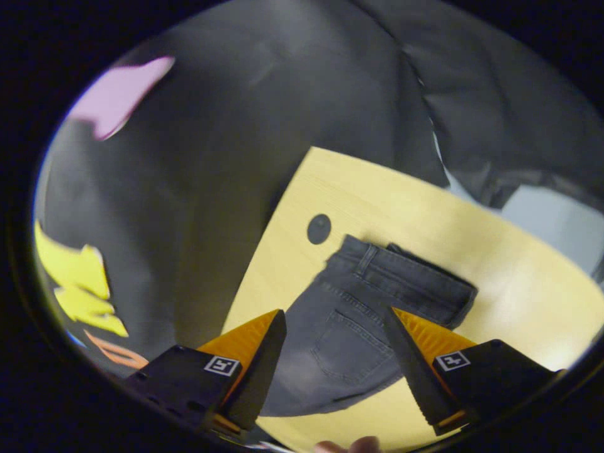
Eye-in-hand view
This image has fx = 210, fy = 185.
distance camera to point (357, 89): 32.7 centimetres
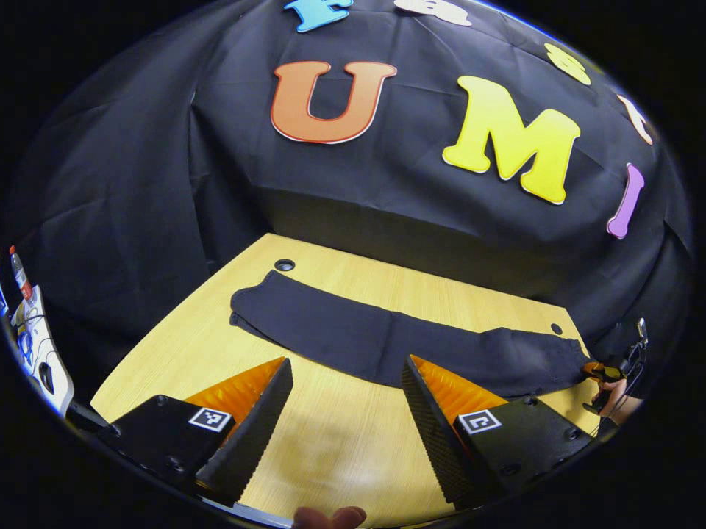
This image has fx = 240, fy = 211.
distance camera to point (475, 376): 37.1 centimetres
